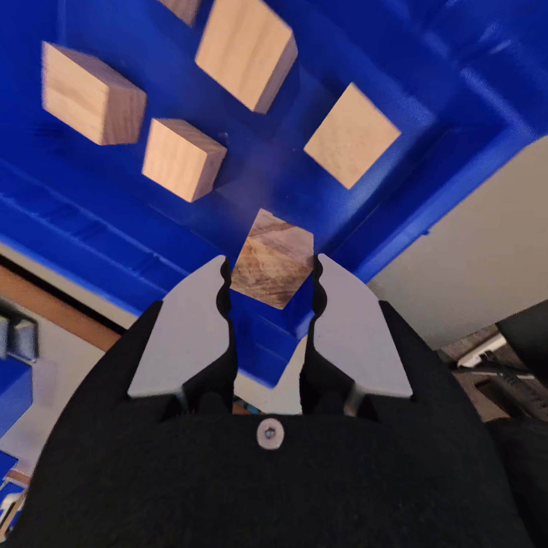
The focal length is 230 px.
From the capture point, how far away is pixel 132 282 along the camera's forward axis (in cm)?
16.7

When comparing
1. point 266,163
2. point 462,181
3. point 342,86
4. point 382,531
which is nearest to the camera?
point 382,531

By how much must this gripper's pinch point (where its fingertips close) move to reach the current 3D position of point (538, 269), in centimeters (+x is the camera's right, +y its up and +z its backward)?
(22.1, -0.5, -4.8)

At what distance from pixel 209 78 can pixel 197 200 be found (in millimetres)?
90

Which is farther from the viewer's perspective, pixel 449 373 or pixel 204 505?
pixel 449 373

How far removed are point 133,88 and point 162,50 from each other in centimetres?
3.2

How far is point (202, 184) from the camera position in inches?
6.80

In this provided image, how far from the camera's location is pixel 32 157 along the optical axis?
18.4cm

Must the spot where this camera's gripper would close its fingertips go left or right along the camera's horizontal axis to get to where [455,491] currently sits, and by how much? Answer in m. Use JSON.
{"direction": "right", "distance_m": 0.034}

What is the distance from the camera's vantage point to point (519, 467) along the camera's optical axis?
10.67 inches

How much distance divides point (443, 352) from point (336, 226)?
54.29 inches

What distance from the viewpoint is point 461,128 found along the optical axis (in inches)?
5.61

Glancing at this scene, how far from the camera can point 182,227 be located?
0.23 metres

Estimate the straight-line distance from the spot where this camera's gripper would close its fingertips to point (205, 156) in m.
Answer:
0.08

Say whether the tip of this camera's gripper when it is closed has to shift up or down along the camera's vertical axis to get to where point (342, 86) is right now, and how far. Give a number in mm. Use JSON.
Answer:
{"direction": "up", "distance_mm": 114}

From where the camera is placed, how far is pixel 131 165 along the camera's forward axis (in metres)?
0.20

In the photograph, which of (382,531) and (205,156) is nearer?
(382,531)

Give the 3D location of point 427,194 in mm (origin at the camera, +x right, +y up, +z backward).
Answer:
(93, 49, -140)

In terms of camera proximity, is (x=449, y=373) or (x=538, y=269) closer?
(x=449, y=373)

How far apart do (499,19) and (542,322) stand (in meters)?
0.27

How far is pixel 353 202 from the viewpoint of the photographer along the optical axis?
188 mm

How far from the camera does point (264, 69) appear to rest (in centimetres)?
12.3

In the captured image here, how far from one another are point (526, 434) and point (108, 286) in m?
0.49

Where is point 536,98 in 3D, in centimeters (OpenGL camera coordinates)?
(10.6, 7.0, -9.3)

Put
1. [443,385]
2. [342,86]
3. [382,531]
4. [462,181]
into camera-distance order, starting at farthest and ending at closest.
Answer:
[342,86] > [462,181] > [443,385] > [382,531]

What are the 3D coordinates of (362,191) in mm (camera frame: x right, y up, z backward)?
(71, 66, -183)

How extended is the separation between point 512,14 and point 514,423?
44.4 cm
